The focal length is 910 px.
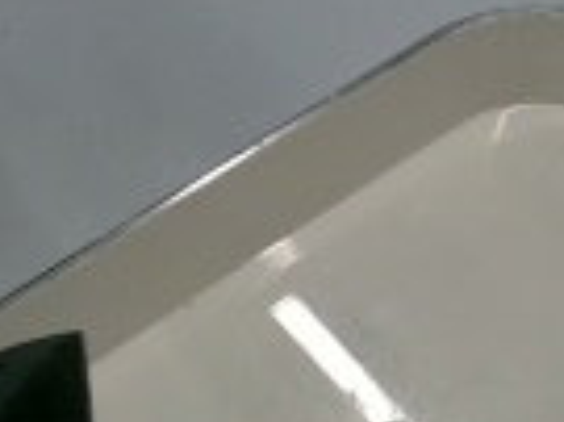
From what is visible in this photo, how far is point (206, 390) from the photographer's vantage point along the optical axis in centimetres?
15.2

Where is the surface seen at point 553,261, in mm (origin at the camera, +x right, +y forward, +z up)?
(47, 154, -9)

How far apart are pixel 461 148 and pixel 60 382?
4.17 inches

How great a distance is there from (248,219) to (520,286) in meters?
0.049

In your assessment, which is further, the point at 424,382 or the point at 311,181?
the point at 311,181

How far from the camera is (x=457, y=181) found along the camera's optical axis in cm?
16.8

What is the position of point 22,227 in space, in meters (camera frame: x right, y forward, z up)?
(-0.050, 0.184, -0.004)

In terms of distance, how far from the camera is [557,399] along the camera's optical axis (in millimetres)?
138

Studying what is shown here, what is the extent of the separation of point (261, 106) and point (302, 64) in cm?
1.4

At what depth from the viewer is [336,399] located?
146 millimetres

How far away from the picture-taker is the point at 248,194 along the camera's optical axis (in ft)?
0.527

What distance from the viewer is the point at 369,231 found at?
0.165 metres

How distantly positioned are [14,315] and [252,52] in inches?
3.22

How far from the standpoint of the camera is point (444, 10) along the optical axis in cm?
20.0

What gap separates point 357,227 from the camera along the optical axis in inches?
6.56

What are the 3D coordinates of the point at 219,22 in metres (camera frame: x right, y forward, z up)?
(-0.013, 0.210, 0.041)

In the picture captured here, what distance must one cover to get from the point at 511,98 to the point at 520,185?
0.064 feet

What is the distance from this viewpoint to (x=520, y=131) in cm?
17.3

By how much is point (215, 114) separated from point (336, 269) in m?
0.049
